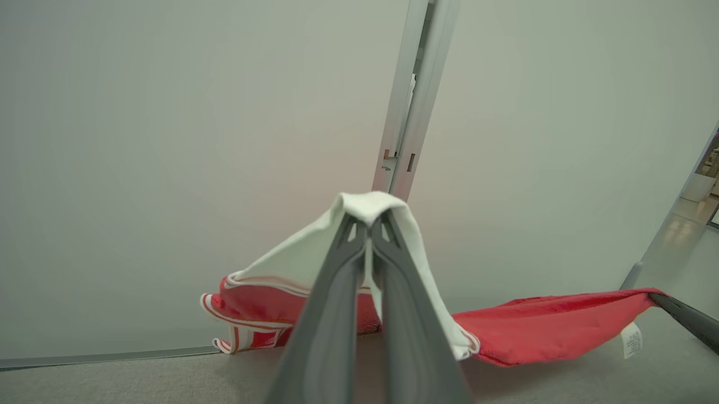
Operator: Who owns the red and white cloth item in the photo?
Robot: The photo doesn't show who owns the cloth item, so I can't tell.
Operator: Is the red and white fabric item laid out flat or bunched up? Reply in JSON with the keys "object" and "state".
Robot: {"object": "red and white fabric item", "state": "bunched up"}
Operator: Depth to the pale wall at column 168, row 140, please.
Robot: I'd estimate 37.6 centimetres.
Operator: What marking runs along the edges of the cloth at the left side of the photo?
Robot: Red and white stripes run along its edges.
